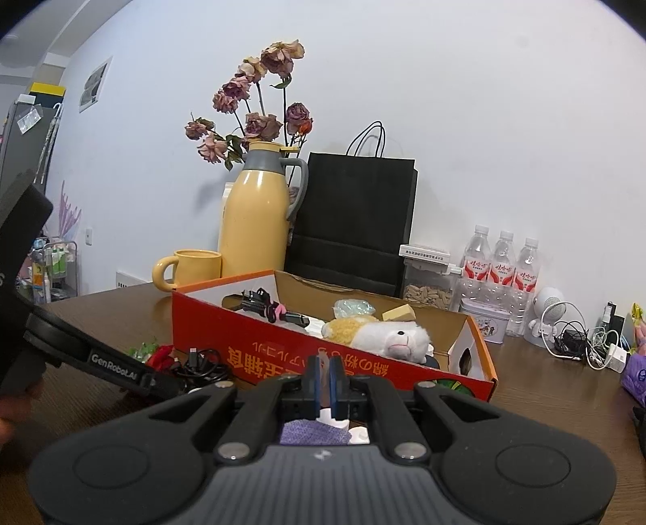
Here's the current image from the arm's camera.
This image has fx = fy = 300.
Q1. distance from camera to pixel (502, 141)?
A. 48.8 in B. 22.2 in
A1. B

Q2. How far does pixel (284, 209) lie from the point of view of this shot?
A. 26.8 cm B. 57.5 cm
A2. B

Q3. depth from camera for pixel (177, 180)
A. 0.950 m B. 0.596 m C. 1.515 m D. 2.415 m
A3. A

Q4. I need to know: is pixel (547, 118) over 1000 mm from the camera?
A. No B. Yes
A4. A

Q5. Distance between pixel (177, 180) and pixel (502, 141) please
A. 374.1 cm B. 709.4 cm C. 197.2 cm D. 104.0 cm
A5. D

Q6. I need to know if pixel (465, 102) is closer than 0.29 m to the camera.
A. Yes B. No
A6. B

